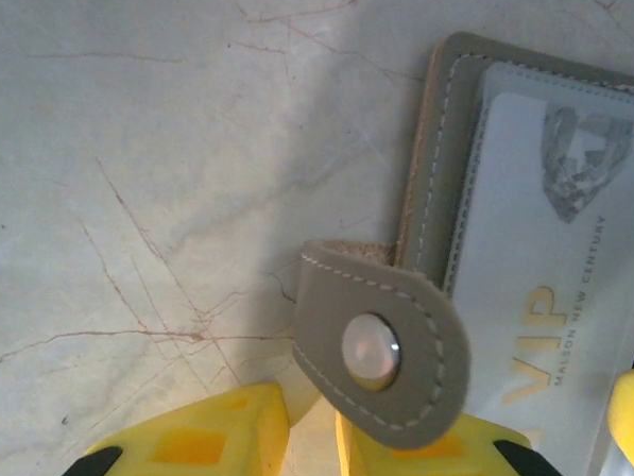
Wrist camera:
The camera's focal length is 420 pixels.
Need depth of the surface at (520, 197) from the camera. Give it in centimetres. No need to be exact. Say it as you would aloud. nine centimetres
What is the distance between the camera and the surface at (336, 135) (centimetres)? No need to be exact. Say it as you would aloud. eight centimetres
What distance separates the surface at (525, 285) from the camera (centimetres)? No need to be exact. Say it as you would aloud. nine centimetres
Let me check the distance from the surface at (152, 138) to the surface at (520, 197). Give it in centimetres. No need to be exact. Say it as you would aloud. seven centimetres
how far is the surface at (525, 285) from the surface at (336, 135) in real life
Give it in centimetres. No need to be exact. Say it as you would aloud. five centimetres
Give the depth of the surface at (172, 191) relative to the camera. Give it in centimetres. No need to be exact. Say it as you would aloud. seven centimetres
